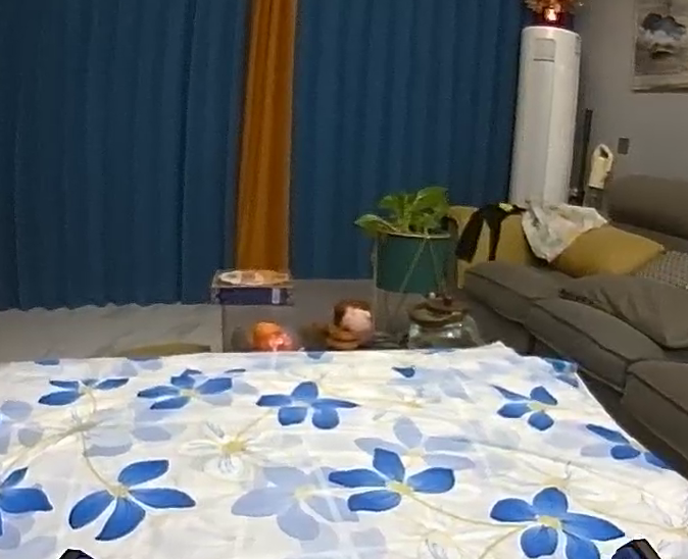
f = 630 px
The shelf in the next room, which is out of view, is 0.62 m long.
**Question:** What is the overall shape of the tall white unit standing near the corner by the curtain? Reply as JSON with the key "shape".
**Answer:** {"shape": "cylinder"}

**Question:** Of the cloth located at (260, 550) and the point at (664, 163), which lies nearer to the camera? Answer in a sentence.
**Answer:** Of the cloth located at (260, 550) and the point at (664, 163), the shallower in depth is the cloth located at (260, 550).

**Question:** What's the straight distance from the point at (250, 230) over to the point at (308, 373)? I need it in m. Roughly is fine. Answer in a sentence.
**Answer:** distance from the point at (250, 230) to the point at (308, 373) is roughly 2.8m

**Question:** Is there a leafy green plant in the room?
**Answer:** Yes, a leafy green plant is in the room.

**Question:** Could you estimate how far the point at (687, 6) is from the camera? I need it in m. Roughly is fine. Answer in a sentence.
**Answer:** Looking through the camera, the point at (687, 6) is about 2.6m away.

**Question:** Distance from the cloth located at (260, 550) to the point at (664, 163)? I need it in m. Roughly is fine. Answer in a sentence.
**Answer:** The point at (664, 163) and the cloth located at (260, 550) sit about 3.1m from each other.

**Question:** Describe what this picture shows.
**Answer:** A living room seen across a surface covered in white cloth with blue flowers, with blue and orange curtains, a potted plant, a tall white unit and a grey sofa behind it.

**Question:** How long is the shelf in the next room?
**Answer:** 0.62 m

